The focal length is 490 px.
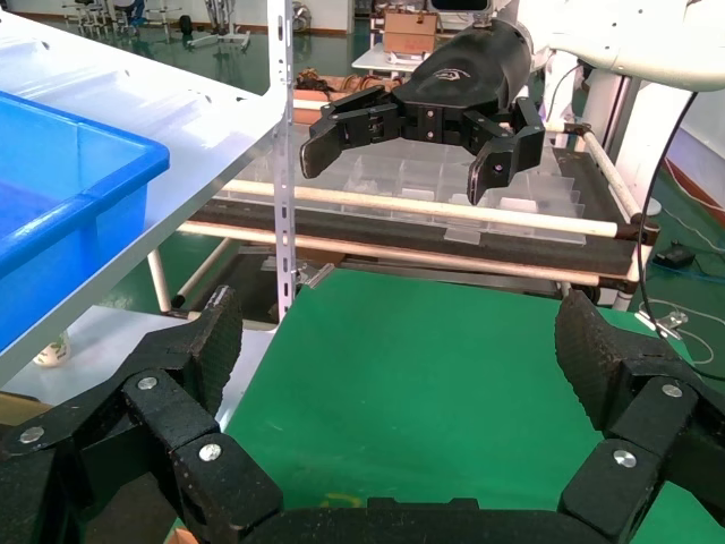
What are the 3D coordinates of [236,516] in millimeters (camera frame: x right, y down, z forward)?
(-19, 37, 75)

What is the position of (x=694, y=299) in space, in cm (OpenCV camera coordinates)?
(141.0, 11.8, 203.7)

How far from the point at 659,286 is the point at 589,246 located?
1452 millimetres

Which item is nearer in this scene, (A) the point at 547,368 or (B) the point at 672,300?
(A) the point at 547,368

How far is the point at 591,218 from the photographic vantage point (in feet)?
3.178

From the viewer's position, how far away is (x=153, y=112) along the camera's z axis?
1.858 feet

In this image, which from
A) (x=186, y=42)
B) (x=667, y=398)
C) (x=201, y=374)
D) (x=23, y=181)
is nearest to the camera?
(x=667, y=398)

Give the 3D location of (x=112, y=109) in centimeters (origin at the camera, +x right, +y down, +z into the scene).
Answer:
(-27.7, -18.1, 55.4)

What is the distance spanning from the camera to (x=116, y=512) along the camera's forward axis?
545 mm

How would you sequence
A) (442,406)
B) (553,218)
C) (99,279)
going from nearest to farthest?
(99,279) < (442,406) < (553,218)

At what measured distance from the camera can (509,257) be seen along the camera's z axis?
976mm

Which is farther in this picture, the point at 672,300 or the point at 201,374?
the point at 672,300

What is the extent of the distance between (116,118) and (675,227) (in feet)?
9.174

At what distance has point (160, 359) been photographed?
0.394ft

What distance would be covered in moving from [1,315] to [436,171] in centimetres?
100.7

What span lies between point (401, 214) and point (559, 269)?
1.094 feet

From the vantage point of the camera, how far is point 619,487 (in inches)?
3.07

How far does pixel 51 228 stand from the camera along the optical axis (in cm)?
26.8

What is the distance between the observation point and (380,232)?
1010 millimetres

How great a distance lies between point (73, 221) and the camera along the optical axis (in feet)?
0.937

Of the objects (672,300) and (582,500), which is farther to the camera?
(672,300)

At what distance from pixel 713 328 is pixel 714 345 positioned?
0.374ft

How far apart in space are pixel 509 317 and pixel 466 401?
0.637ft
